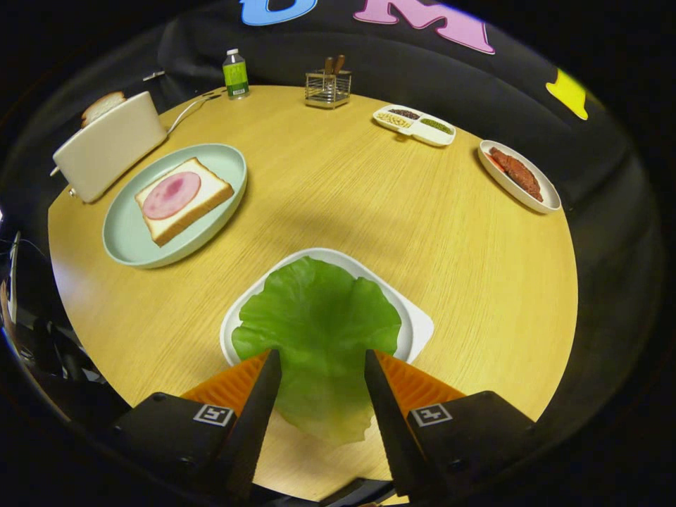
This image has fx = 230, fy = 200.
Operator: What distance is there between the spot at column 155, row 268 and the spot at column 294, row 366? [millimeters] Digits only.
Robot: 204
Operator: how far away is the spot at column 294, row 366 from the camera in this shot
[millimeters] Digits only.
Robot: 141
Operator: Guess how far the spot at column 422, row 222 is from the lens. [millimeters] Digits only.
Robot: 250
